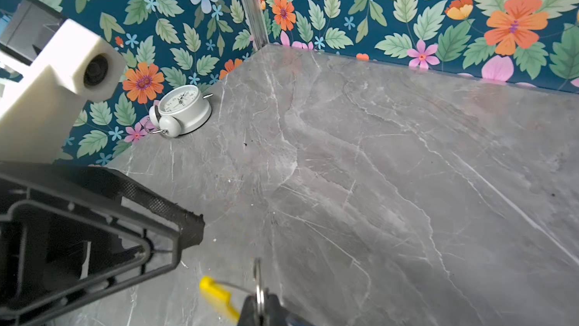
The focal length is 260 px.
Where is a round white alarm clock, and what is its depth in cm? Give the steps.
Location: (181, 113)
Edge pixels: (150, 110), (211, 110)
Apparent size = 211 − 150 = 61 px
Physical size ≈ 13.7 cm
Distance = focal length × physical size / apparent size = 260 × 13.7 / 61 = 58.4 cm
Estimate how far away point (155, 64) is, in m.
0.672
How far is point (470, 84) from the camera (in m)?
0.449
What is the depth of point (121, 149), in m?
0.688
